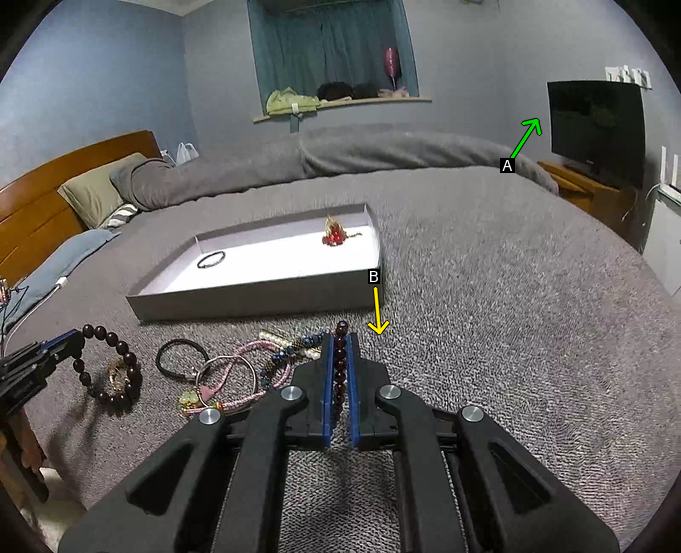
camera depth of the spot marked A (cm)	122.5
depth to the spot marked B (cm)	19.4
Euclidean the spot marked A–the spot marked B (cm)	213.3
